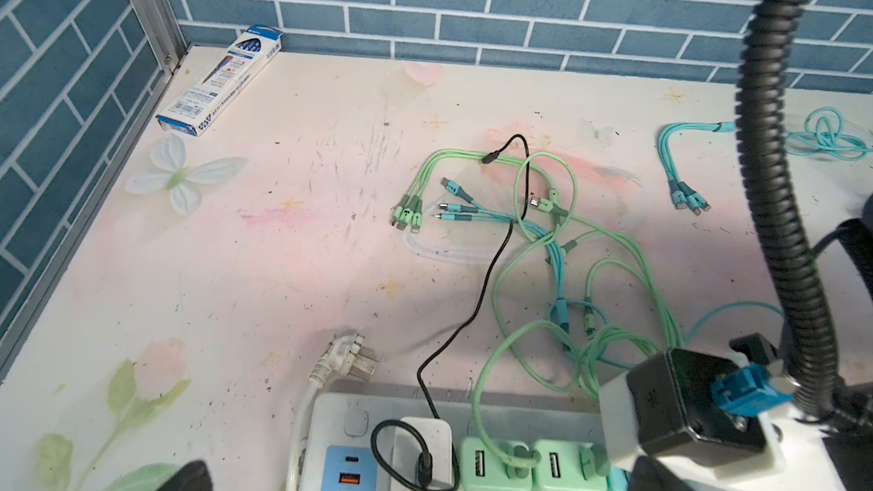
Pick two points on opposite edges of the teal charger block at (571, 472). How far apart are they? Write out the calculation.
Real span ≈ 4.1 cm
Endpoints: (533, 469), (607, 476)
Span in pixels = sqrt((607 - 533)^2 + (476 - 469)^2) = 74 px
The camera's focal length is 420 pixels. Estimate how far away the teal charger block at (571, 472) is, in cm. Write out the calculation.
Depth = focal length * real span / span in pixels = 420 * 4.1 / 74 = 23.3 cm
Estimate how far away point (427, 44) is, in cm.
59.5
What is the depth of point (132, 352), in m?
0.337
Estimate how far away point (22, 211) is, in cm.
39.7
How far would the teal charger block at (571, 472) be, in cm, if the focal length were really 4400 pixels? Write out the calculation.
Depth = focal length * real span / span in pixels = 4400 * 4.1 / 74 = 243.8 cm
